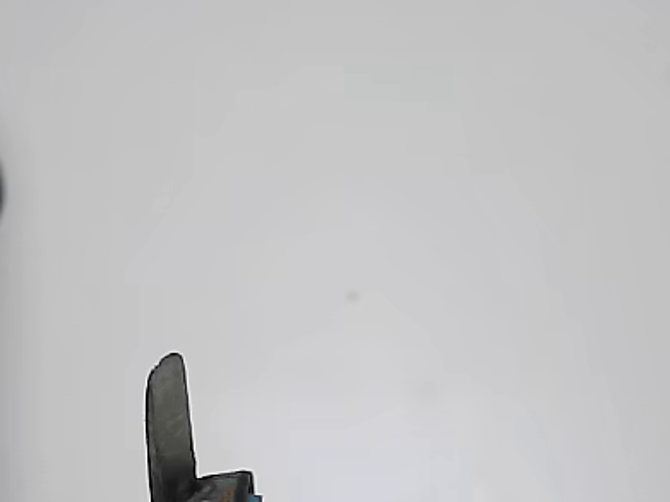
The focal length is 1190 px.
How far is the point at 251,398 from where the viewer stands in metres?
0.299

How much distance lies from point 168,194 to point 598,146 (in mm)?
122

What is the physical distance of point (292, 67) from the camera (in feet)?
1.132

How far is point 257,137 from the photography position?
1.096ft

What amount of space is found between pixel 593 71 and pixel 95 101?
0.148m

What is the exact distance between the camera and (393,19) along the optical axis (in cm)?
35.2

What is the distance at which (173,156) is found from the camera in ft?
1.091

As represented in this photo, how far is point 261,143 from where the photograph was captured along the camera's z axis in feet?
1.094

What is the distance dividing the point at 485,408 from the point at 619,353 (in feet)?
0.126

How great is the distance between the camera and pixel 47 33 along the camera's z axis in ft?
1.168

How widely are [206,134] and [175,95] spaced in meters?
0.017

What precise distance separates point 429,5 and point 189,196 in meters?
0.095

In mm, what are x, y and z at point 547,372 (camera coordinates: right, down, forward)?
(54, 31, 298)

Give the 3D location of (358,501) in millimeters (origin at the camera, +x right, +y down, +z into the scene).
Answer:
(6, 61, 285)

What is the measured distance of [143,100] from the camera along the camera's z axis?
0.342m

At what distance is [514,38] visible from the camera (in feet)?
1.138

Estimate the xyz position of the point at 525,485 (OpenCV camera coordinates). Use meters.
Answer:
(0.047, 0.058, 0.285)

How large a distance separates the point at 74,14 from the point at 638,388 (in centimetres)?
20.5
